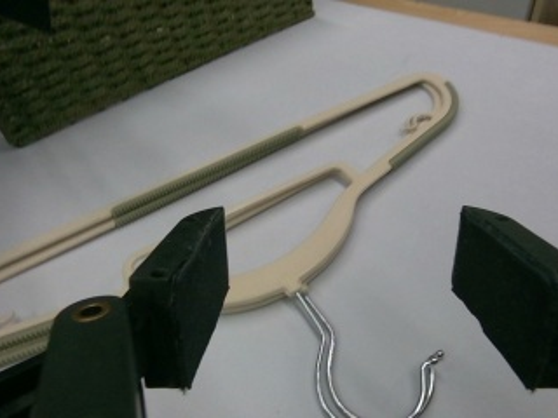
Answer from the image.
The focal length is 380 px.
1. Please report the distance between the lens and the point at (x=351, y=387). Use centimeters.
16.3
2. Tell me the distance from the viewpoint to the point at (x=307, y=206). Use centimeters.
24.6
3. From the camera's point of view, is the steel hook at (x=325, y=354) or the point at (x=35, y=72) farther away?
point at (x=35, y=72)
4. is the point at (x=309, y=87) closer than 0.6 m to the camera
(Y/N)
Y
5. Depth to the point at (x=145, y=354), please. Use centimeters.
7.2
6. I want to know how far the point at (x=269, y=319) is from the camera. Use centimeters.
19.4
